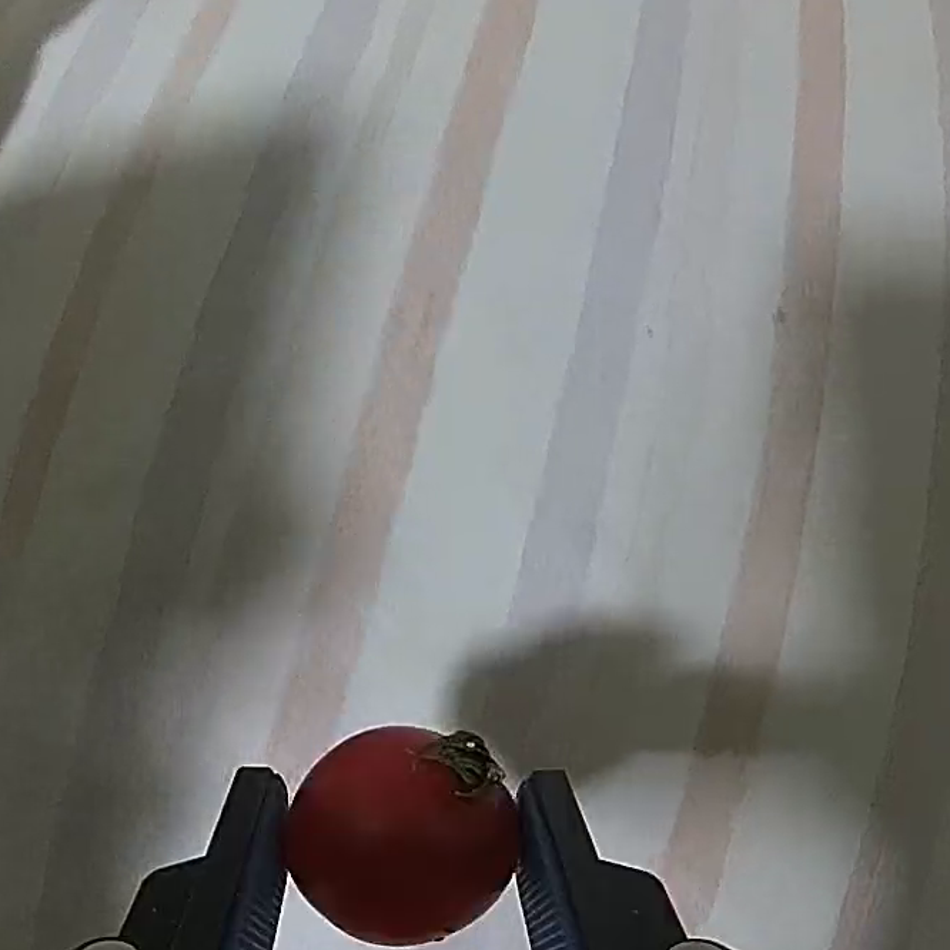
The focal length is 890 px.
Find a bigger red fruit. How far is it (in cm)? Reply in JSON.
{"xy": [401, 853], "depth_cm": 10.5}
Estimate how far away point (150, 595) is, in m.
0.187
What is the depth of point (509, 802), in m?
0.113
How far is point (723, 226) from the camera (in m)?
0.175
